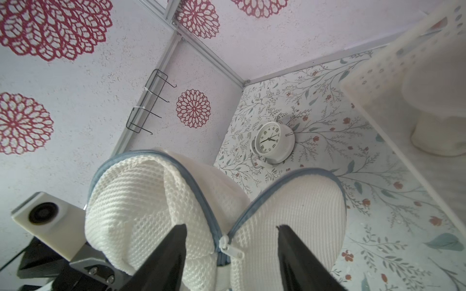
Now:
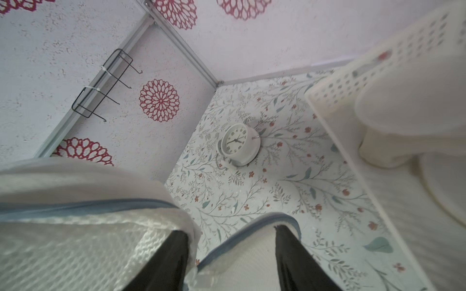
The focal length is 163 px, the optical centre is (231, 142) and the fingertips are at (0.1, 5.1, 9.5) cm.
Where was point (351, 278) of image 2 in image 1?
[412, 277]
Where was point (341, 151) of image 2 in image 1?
[386, 140]
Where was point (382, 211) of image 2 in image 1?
[443, 204]
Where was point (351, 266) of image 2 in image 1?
[411, 264]
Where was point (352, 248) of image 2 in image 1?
[410, 245]
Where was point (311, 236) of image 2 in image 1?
[360, 232]
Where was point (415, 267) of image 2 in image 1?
out of view
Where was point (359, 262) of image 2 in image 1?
[420, 260]
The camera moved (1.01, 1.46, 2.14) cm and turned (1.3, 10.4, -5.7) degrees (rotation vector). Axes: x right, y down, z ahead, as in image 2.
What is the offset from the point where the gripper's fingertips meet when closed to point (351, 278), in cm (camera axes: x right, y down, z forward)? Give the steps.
Match in image 1: (412, 277)
Lens distortion: small
Without the rotation = (412, 277) rotated by (-1.3, -10.4, 5.7) degrees = (347, 276)
Disparity in x = 347 − 351 = -4 px, too small to triangulate
Depth by eye ≈ 24.1 cm
Right of the camera ≈ 17.9 cm
Down from the camera ≈ 18.9 cm
Offset = (right, down, depth) − fingertips = (17.9, 18.9, 24.1) − (0.1, 5.1, 9.5) = (17.8, 13.8, 14.6) cm
Between the fingers? no
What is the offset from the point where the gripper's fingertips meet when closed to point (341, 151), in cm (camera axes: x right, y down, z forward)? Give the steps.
Match in image 1: (386, 140)
Lens distortion: small
Without the rotation = (386, 140) rotated by (-1.3, -10.4, 5.7) degrees = (337, 156)
Disparity in y = 156 − 151 = 5 px, too small to triangulate
Depth by eye ≈ 27.1 cm
Right of the camera = (x − centre x) × depth ÷ focal length = (341 − 231) × 27.1 ÷ 163 = 18.3 cm
Down from the camera = (y − centre y) × depth ÷ focal length = (151 − 142) × 27.1 ÷ 163 = 1.5 cm
Offset = (right, down, depth) − fingertips = (18.3, 1.5, 27.1) − (0.1, 5.1, 9.5) = (18.2, -3.6, 17.6) cm
Between the fingers? no
